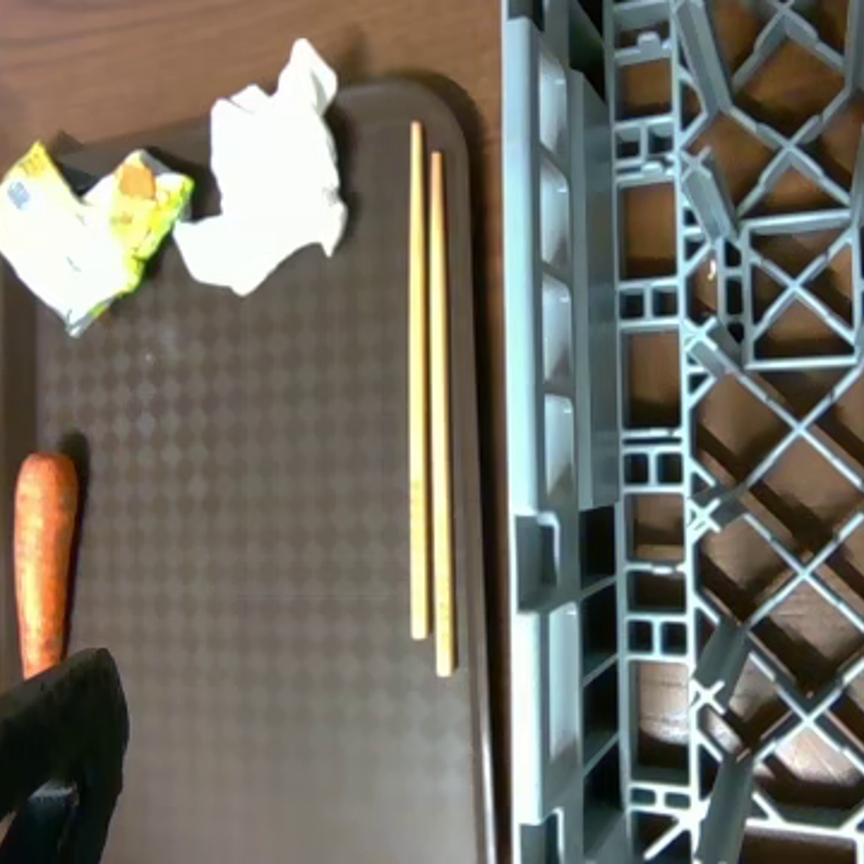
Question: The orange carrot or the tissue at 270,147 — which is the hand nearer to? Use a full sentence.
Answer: Of the orange carrot and the tissue at 270,147, the one with less distance to the fingertips is the tissue.

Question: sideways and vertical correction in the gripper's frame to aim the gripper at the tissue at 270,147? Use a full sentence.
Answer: To center the tissue at 270,147 on the tool axis, the gripper moves 13.0 cm to the left and 3.9 cm up.

